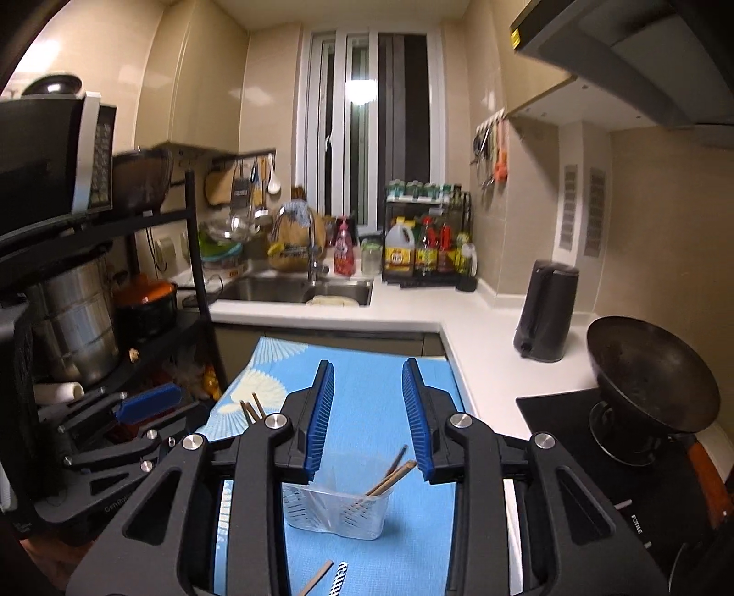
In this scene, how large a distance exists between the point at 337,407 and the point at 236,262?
103.8 centimetres

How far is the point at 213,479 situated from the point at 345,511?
281 millimetres

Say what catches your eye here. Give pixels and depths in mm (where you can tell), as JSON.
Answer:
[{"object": "black shelf rack", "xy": [202, 283], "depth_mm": 840}, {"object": "wok", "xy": [651, 376]}, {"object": "clear plastic holder", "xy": [335, 509]}]

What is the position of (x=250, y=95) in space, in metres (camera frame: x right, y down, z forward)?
(-0.619, -1.099, 1.115)

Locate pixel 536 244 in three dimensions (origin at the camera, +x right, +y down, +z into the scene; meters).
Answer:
(0.598, -0.198, 0.850)

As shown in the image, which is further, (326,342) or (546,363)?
(326,342)

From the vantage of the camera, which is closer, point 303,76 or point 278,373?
point 278,373

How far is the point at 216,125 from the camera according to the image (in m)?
0.985

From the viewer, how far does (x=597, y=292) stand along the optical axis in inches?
29.50

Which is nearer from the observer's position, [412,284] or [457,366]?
[457,366]

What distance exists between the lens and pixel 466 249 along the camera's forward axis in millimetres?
1089

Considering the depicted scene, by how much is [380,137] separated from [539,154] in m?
0.815

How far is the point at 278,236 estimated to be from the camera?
3.560ft

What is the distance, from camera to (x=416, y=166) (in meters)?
1.304

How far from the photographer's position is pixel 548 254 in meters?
0.857

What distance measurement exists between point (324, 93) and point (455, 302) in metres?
1.266

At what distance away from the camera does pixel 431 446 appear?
0.071m

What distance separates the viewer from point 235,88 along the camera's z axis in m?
1.031
